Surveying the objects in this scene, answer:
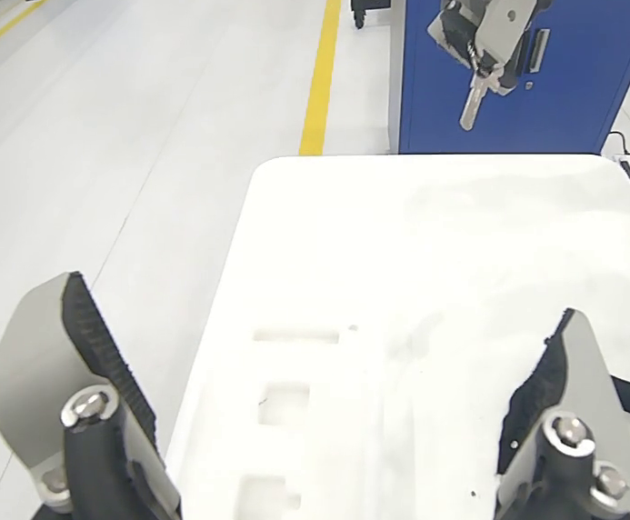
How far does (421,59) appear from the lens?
45.11 inches

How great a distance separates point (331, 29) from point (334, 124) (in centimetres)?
100.7

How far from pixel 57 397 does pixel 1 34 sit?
13.733 ft

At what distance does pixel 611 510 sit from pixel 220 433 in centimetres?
39.5

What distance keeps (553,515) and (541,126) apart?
4.588 feet

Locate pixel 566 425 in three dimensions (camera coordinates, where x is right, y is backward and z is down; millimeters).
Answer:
(49, -79, 32)

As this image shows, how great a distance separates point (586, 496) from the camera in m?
0.07

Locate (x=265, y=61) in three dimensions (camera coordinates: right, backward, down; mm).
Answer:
(-263, -2401, -1068)

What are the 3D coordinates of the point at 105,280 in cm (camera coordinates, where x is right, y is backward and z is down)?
(-68.9, -144.8, 6.8)

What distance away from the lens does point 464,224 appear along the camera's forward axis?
0.62m

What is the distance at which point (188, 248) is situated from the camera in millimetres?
1504

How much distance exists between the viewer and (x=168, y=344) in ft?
4.10

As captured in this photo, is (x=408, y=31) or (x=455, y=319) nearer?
(x=455, y=319)

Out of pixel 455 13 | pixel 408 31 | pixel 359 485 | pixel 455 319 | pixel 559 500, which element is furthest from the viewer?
pixel 408 31

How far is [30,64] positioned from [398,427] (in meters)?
3.28

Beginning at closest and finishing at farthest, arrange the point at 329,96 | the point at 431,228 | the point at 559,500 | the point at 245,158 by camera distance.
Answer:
the point at 559,500 < the point at 431,228 < the point at 245,158 < the point at 329,96

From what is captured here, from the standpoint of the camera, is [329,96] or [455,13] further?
[329,96]

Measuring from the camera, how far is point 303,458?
0.39 metres

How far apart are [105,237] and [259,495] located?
1.43 metres

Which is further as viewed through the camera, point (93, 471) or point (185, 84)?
point (185, 84)

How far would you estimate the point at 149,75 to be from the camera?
2439mm

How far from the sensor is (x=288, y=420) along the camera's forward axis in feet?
1.39

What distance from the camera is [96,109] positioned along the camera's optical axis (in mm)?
2244
